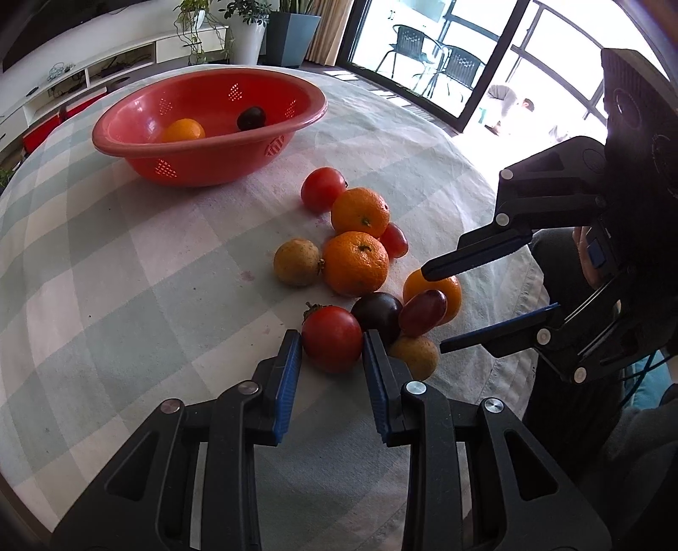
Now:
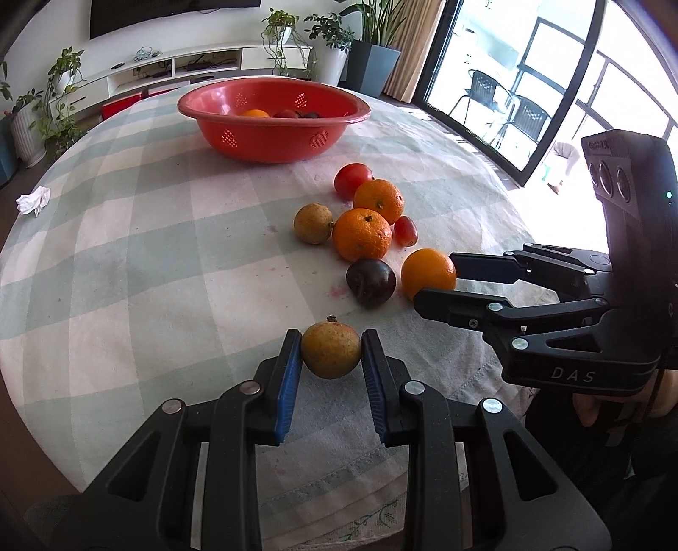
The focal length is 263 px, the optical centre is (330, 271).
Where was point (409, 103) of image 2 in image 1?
[333, 65]
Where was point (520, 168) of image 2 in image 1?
[456, 114]
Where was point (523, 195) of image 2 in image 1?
[462, 141]
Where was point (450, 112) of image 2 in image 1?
[377, 69]
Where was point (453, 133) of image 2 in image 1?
[382, 89]
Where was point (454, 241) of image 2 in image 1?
[439, 235]
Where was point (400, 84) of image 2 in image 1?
[322, 48]
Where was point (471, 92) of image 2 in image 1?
[398, 47]
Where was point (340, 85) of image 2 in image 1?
[262, 60]
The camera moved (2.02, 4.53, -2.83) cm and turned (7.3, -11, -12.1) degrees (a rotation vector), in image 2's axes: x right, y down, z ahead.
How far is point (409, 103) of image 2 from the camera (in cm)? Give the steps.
Same point in image 1: (333, 65)
Lens distortion: too large to triangulate
Estimated depth ≈ 215.7 cm
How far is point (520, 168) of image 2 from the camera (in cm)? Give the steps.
Same point in image 1: (456, 114)
Lens distortion: too large to triangulate
Estimated depth ≈ 160.7 cm
